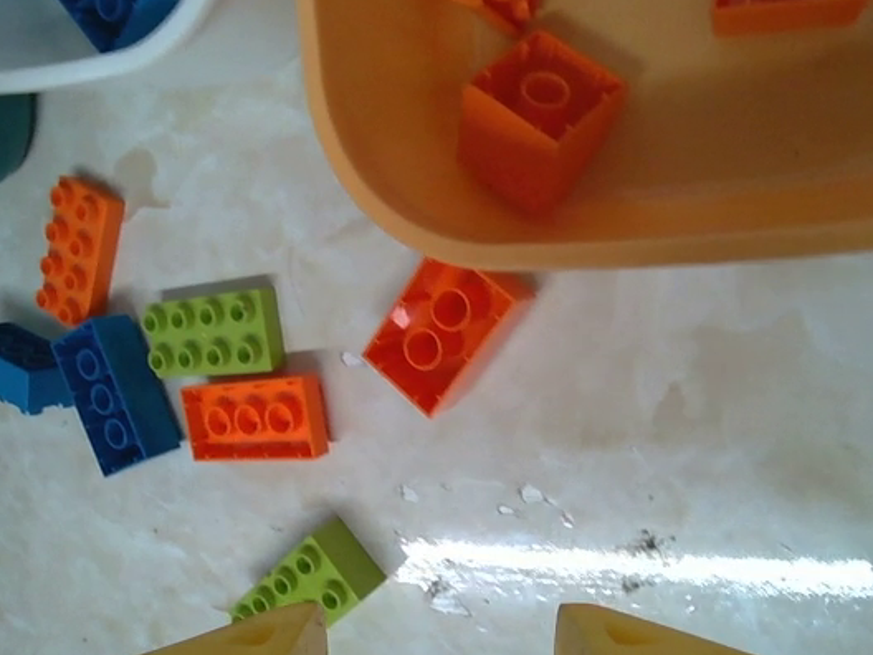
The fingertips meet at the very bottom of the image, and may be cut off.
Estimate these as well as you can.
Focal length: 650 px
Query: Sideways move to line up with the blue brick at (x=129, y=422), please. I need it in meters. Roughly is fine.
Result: About 0.13 meters to the left.
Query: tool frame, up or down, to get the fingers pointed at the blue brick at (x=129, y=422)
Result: Move down.
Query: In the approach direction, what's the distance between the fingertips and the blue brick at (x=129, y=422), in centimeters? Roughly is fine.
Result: 18 centimeters or so.
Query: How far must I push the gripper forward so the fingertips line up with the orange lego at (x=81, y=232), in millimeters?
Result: 214 millimeters forward.
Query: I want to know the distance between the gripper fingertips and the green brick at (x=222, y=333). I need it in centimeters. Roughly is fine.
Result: Looks like 19 centimeters.
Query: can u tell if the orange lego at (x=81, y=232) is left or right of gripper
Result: From what I can see, left.
